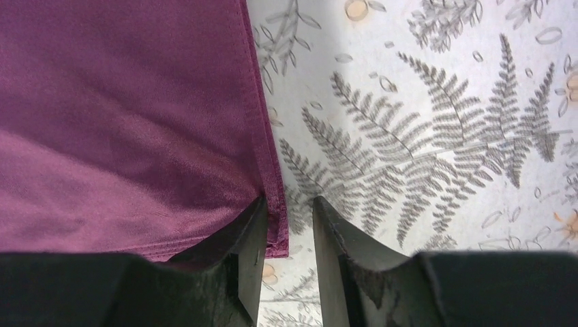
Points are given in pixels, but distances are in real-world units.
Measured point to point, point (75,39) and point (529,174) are 218 mm apart.
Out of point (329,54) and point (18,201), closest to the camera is point (329,54).
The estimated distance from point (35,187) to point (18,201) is 14 mm.
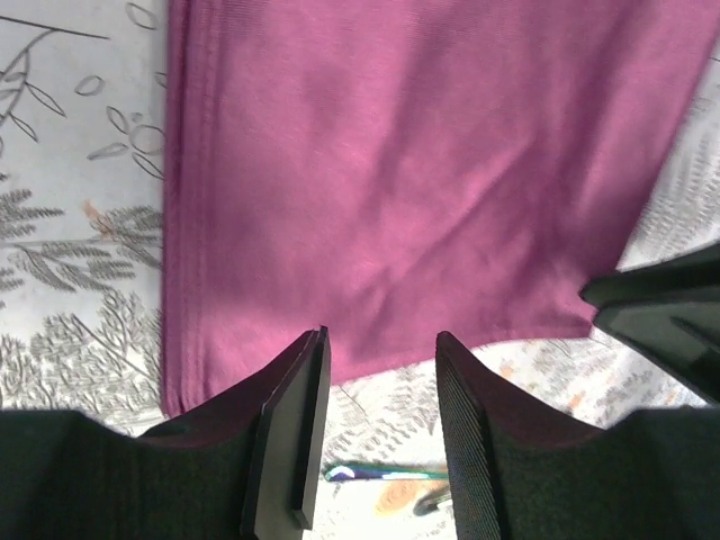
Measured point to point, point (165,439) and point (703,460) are 63 mm apart.
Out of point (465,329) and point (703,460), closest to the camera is point (703,460).
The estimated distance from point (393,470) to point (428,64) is 221 mm.
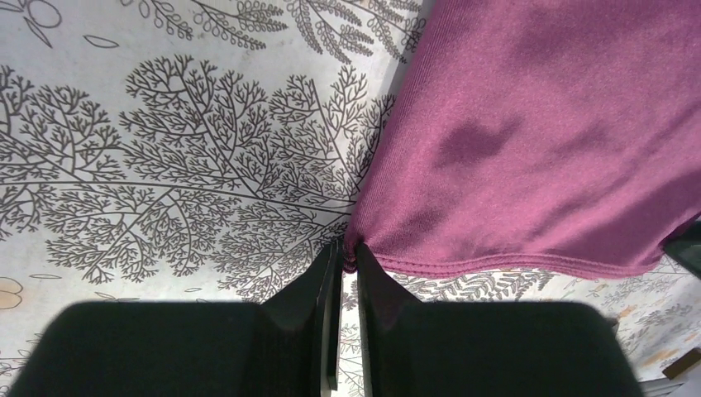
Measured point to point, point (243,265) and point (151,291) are 34 mm apart.
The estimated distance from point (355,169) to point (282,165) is 27 mm.
